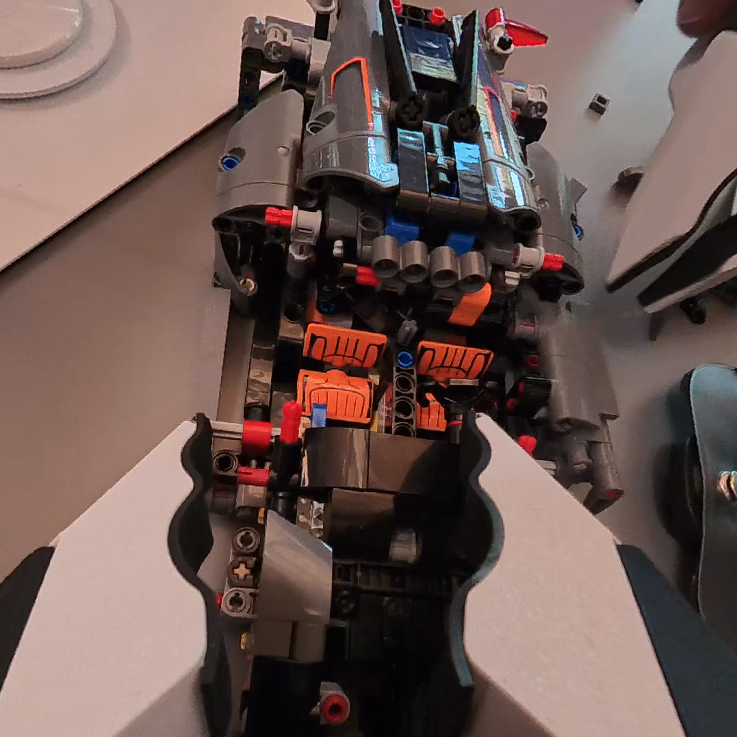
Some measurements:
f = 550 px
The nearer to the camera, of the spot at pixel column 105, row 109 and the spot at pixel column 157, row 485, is the spot at pixel column 157, row 485.
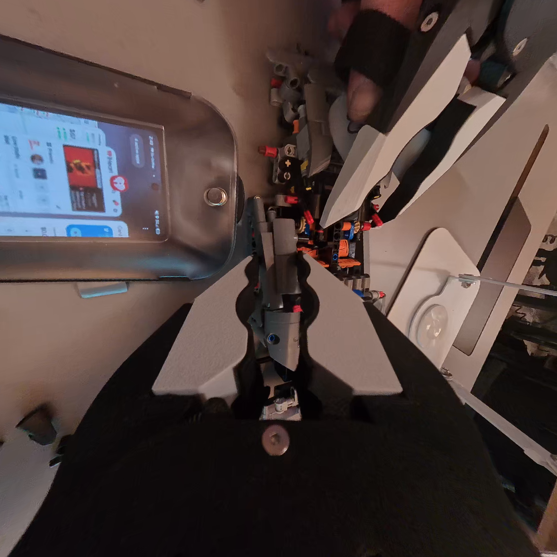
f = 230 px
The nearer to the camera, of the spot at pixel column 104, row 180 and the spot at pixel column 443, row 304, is the spot at pixel column 104, row 180.
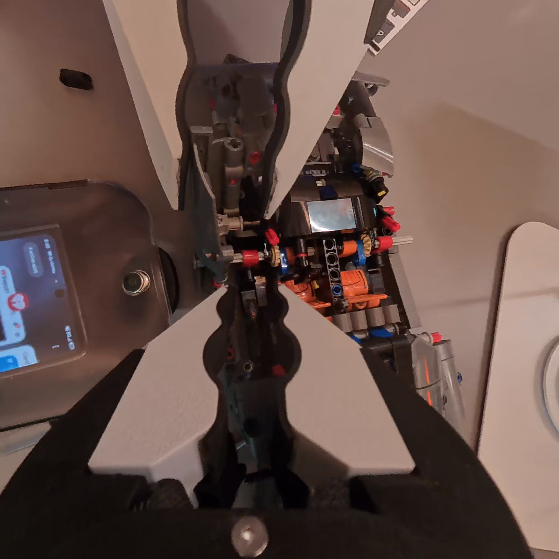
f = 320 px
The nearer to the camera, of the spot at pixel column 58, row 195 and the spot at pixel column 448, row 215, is the spot at pixel column 58, row 195.
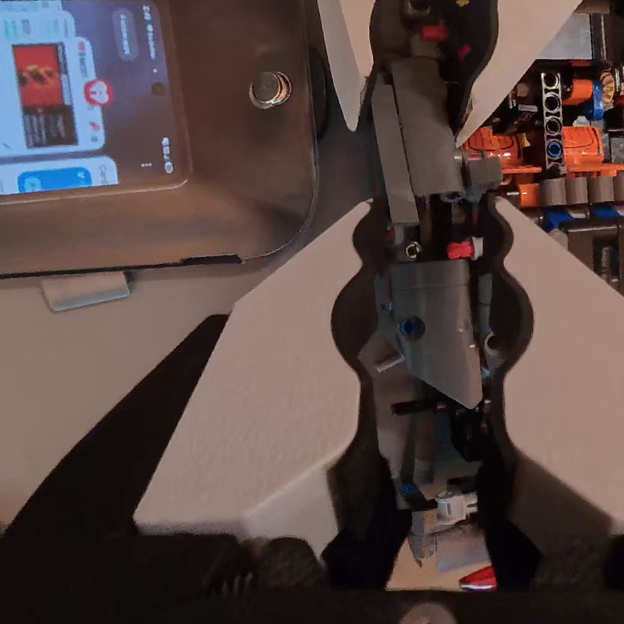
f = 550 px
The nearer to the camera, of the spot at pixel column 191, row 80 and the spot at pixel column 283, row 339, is the spot at pixel column 283, row 339.
